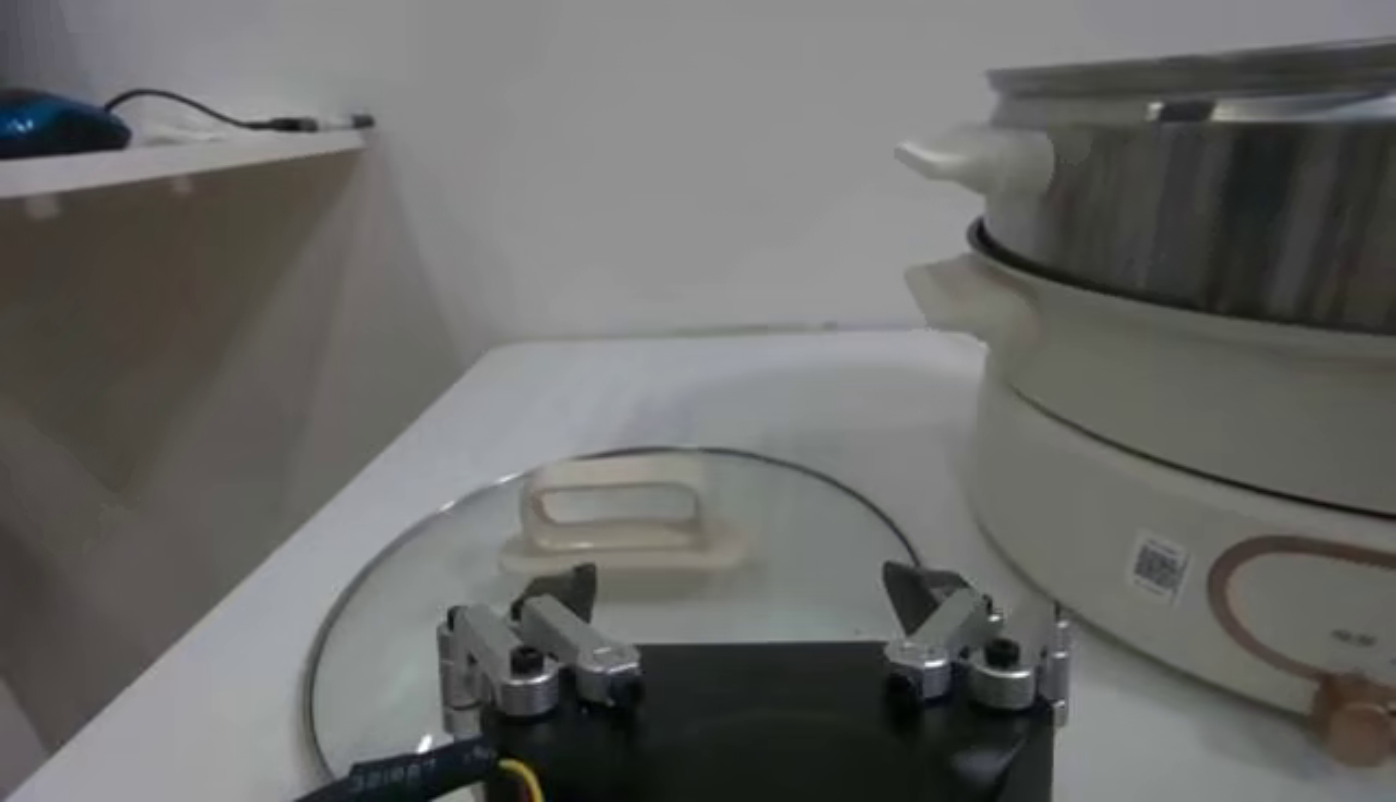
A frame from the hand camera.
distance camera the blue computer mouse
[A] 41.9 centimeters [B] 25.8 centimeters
A
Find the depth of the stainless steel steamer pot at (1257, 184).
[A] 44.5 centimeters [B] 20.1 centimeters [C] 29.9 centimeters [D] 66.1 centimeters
B
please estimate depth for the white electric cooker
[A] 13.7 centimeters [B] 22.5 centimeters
B
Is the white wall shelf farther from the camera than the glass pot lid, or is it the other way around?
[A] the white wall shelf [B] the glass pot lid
A
